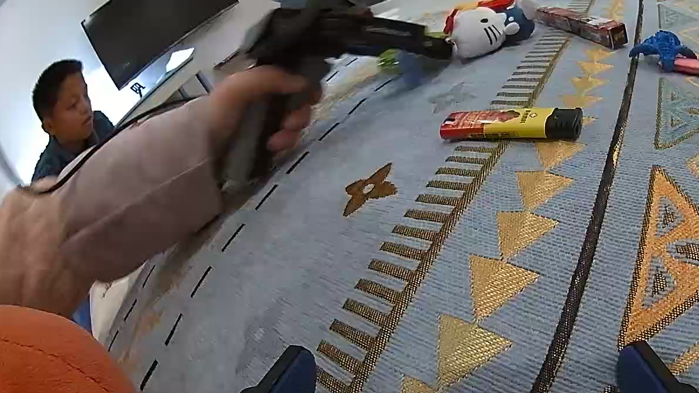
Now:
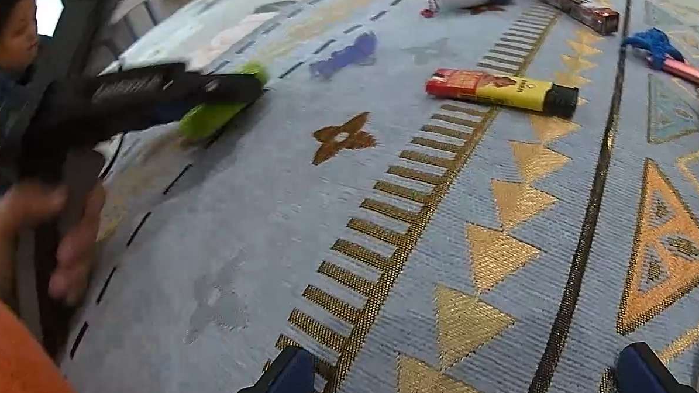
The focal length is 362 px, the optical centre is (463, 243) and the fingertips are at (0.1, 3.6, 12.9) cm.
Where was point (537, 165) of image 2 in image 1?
[539, 192]
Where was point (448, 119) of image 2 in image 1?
[460, 159]
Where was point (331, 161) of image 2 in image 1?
[359, 211]
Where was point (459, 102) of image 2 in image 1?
[471, 142]
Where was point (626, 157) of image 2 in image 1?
[632, 168]
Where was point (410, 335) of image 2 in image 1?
[414, 359]
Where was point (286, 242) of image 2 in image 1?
[318, 285]
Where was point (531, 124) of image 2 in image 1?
[537, 152]
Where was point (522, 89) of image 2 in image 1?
[524, 119]
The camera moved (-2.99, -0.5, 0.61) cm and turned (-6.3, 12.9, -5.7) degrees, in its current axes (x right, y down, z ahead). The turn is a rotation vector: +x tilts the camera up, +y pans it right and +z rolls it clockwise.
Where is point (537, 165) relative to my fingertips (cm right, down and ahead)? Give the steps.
Match in image 1: (539, 192)
Lens distortion: small
Without the rotation = (539, 192) rotated by (6.3, -12.9, 5.7) degrees = (464, 156)
Shift in x = 464 - 537 = -73 px
Pixels from centre = 464 - 463 = 1 px
Depth = (focal length * move right - pixels from centre * move ahead) / shift = (362 * (-2.99) - 1 * 0.61) / (-73) = (-1082.38 - 0.61) / (-73) = -1082.99 / (-73) = 14.8 cm
Right of the camera = (x - centre x) * depth / focal length = (537 - 463) * 14.8 / 362 = 3.0 cm
Down from the camera = (y - centre y) * depth / focal length = (165 - 243) * 14.8 / 362 = -3.2 cm
From the fingertips = (right, down, depth) - fingertips = (3.0, -3.2, 14.8) - (0.1, 3.6, 12.9) = (2.9, -6.8, 1.9) cm
Is that point where the fingertips would close? no
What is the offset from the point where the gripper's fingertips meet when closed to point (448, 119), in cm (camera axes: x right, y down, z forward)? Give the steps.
Match in image 1: (460, 159)
Lens distortion: small
Without the rotation = (460, 159) rotated by (6.3, -12.9, 5.7) degrees = (387, 109)
Shift in x = 387 - 448 = -61 px
Pixels from centre = 387 - 463 = -76 px
Depth = (focal length * move right - pixels from centre * move ahead) / shift = (362 * (-2.99) - (-76) * 0.61) / (-61) = (-1082.38 - (-46.36)) / (-61) = -1036.02 / (-61) = 17.0 cm
Right of the camera ~ -0.8 cm
Down from the camera ~ -6.1 cm
From the fingertips = (right, down, depth) - fingertips = (-0.8, -6.1, 17.0) - (0.1, 3.6, 12.9) = (-0.9, -9.7, 4.1) cm
Is that point where the fingertips would close? no
